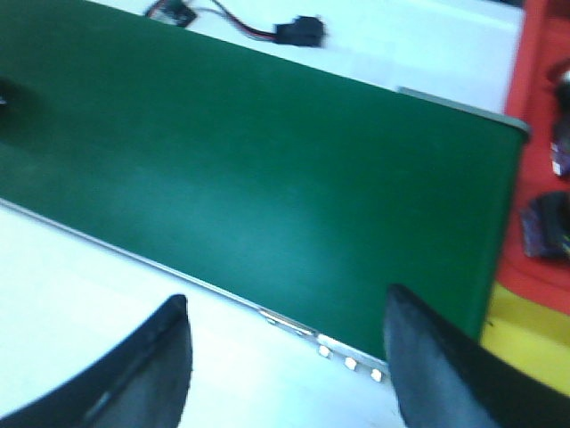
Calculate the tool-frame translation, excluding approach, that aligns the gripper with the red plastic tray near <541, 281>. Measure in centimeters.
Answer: right: 15.2 centimeters and down: 6.6 centimeters
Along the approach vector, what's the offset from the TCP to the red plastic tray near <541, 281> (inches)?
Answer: about 5.4 inches
